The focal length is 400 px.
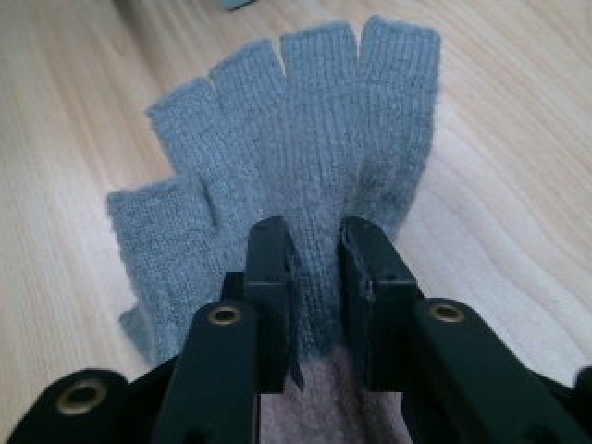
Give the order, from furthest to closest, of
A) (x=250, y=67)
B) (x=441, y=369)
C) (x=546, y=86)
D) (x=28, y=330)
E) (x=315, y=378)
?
(x=546, y=86) → (x=28, y=330) → (x=250, y=67) → (x=315, y=378) → (x=441, y=369)

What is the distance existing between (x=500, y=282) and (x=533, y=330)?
0.022m

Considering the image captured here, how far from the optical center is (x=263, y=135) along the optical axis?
12.3 centimetres

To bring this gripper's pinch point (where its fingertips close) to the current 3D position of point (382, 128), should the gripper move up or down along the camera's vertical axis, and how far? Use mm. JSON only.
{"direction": "up", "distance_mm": 34}

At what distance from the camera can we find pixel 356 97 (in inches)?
4.75

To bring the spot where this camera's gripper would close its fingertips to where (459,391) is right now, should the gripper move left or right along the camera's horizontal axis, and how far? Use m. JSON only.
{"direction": "right", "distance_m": 0.017}

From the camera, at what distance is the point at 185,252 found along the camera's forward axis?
0.383ft

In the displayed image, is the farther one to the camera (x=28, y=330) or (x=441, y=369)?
(x=28, y=330)

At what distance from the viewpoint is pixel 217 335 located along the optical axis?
0.204 ft

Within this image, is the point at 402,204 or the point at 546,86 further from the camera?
the point at 546,86

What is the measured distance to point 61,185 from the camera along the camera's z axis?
20.2cm

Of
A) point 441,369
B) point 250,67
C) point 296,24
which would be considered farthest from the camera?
point 296,24

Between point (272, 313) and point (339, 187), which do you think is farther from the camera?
point (339, 187)

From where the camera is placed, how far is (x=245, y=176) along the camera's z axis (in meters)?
0.124

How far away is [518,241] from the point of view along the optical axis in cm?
18.1

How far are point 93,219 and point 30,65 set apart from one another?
0.374ft

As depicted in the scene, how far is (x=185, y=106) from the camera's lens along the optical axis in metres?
0.131

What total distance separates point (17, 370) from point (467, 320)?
190 millimetres

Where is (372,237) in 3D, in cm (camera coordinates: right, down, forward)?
(1.7, 0.4, 9.1)

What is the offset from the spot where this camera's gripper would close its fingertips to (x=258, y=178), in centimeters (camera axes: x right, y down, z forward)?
(-1.6, -2.0, 1.0)

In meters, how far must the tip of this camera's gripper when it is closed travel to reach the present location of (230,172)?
0.035

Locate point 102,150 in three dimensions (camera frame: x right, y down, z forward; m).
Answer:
(-0.102, -0.038, 0.207)

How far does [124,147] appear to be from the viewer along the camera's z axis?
0.207m

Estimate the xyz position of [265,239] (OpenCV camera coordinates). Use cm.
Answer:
(-0.7, 0.4, 9.0)

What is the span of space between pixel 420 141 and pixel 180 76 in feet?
0.506
